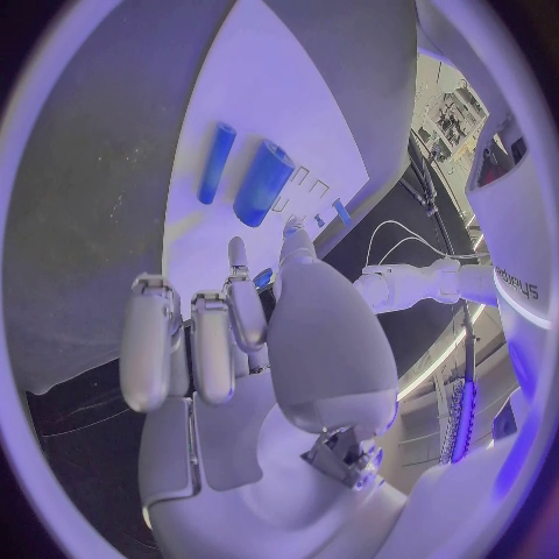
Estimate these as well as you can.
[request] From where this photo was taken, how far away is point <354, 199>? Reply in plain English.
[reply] The depth is 14.5in.
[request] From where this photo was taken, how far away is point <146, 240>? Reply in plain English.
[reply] The depth is 4.6in.
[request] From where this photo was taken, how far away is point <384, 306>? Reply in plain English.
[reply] The depth is 14.3in.
